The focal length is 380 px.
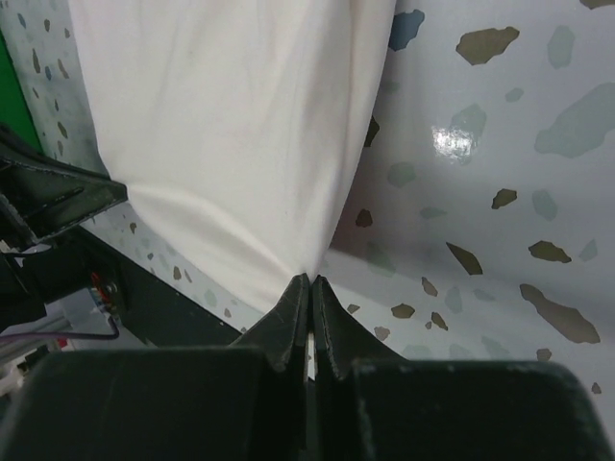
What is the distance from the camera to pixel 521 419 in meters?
0.030

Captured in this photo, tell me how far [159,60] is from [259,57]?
0.091 meters

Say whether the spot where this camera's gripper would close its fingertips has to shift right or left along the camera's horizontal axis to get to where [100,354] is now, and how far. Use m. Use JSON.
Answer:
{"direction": "left", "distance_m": 0.018}

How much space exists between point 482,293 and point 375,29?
0.113m

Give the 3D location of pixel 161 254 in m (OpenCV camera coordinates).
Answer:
(-0.145, 0.017, 0.357)

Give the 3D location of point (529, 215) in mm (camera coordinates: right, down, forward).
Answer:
(78, -8, 136)

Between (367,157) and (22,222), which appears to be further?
(22,222)

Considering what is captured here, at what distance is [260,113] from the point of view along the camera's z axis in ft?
0.614

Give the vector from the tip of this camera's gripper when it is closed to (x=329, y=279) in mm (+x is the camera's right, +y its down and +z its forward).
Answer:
(9, 7, 69)

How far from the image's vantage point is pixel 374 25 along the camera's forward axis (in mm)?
135

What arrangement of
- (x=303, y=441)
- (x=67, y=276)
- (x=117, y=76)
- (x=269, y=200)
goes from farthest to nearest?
(x=67, y=276) → (x=117, y=76) → (x=269, y=200) → (x=303, y=441)

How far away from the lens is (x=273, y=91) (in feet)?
0.575

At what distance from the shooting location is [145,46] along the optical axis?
0.764 ft

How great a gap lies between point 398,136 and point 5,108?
0.491m

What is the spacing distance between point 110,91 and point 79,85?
3.60 inches

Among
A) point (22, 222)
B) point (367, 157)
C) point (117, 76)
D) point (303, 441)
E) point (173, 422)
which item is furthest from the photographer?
point (22, 222)

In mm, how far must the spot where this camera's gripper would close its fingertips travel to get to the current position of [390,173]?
59

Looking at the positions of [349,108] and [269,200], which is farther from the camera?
[269,200]

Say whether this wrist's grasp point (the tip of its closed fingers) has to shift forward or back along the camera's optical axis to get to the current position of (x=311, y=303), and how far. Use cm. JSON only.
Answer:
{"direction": "back", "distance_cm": 3.6}

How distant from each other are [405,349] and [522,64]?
0.142 metres

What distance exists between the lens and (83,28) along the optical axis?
26.4 cm

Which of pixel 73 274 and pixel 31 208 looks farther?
pixel 73 274

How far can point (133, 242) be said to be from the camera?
1.284 feet

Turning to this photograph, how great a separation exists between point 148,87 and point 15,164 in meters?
0.138

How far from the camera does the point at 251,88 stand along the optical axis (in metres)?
0.186

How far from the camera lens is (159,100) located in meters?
0.242

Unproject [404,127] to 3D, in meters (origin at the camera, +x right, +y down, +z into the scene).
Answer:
(0.036, -0.044, 0.153)
